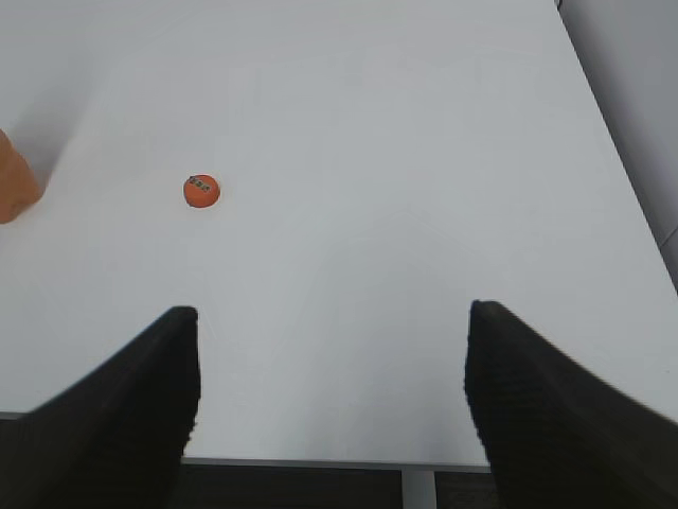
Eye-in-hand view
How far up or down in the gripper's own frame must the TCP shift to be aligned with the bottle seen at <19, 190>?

down: 0.067 m

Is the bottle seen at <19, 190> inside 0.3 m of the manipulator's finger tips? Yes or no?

no

